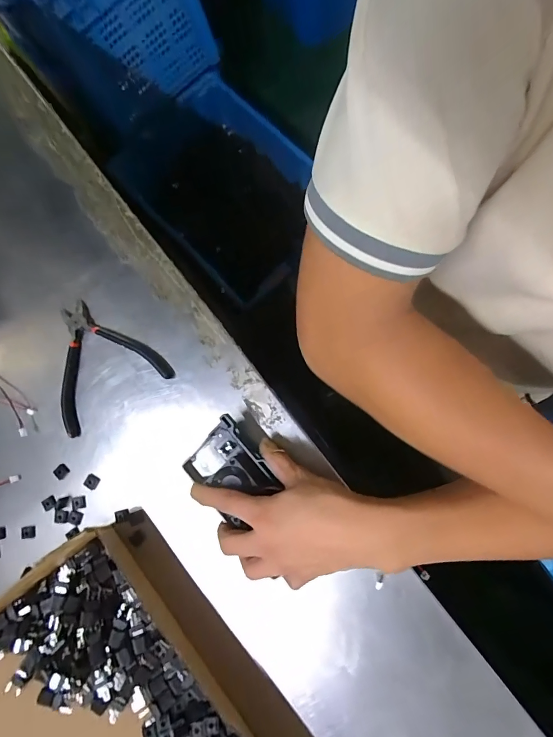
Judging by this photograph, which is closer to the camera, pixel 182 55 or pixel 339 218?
pixel 339 218

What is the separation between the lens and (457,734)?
34.1 cm

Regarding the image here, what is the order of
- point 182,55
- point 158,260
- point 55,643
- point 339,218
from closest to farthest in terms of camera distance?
point 339,218, point 55,643, point 158,260, point 182,55

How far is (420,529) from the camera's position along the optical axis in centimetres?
26.3

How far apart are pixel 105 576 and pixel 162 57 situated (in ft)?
3.866

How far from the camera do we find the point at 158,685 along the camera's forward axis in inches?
13.52

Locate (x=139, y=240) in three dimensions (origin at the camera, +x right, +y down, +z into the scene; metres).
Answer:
(-0.164, -0.154, 0.440)

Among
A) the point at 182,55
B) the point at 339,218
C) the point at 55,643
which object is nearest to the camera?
the point at 339,218

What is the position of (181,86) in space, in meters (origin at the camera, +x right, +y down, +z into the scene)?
(-0.263, -0.783, 1.022)

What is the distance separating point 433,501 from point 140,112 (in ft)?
4.052

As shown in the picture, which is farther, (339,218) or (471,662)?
(471,662)

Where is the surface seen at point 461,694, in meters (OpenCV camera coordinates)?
(0.174, 0.306, 0.346)

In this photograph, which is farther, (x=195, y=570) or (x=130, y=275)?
(x=130, y=275)

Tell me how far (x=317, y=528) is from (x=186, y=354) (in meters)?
0.224

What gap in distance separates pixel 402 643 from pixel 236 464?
243mm

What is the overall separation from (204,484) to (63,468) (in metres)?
0.184

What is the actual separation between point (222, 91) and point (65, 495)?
117.0 cm

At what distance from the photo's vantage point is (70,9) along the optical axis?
79.8 centimetres

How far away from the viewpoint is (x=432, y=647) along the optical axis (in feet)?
1.168

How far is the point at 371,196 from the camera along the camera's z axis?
197 millimetres

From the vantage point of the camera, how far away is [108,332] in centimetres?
41.4

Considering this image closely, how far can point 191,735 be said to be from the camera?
33.7 cm

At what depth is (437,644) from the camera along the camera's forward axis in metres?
0.356
